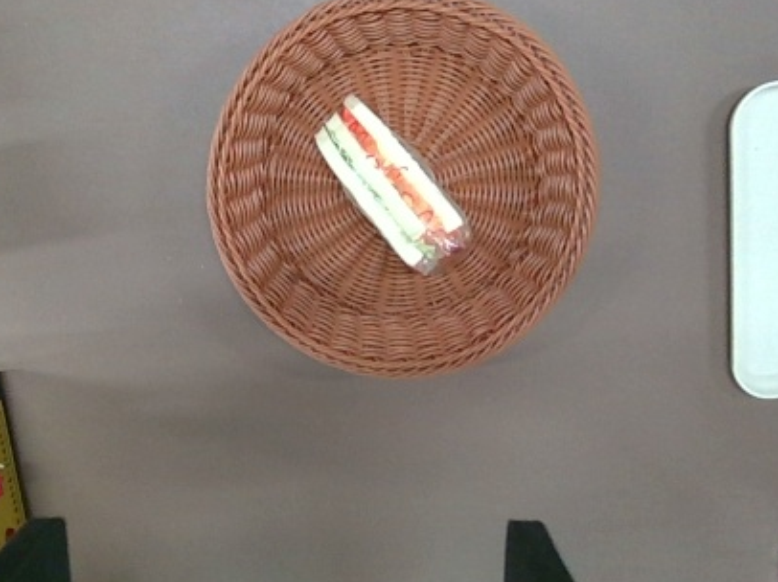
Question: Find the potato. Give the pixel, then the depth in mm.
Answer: not in this picture

